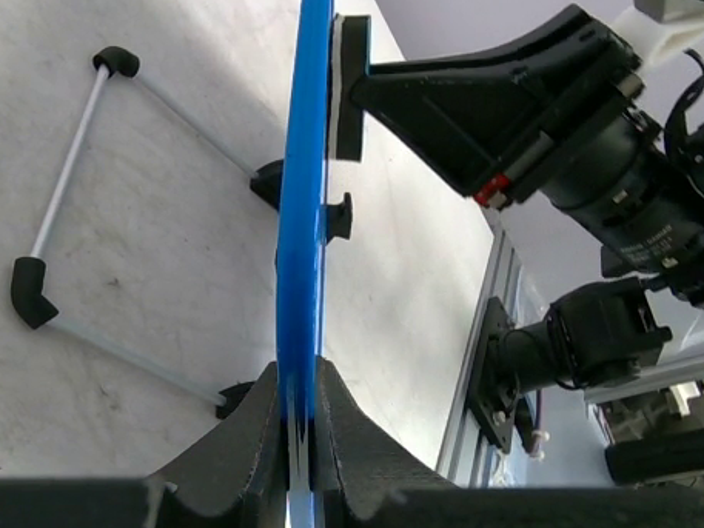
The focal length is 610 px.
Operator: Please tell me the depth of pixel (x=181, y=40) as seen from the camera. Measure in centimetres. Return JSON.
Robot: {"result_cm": 35.0}
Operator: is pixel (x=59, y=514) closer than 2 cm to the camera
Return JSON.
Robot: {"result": false}
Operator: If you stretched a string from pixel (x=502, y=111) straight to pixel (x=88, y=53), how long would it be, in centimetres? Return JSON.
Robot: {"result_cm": 20.1}
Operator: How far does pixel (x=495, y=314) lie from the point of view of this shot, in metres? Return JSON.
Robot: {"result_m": 0.647}
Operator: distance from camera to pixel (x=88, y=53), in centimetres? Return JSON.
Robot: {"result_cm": 28.1}
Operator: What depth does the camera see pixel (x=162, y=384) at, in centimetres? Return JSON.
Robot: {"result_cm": 24.3}
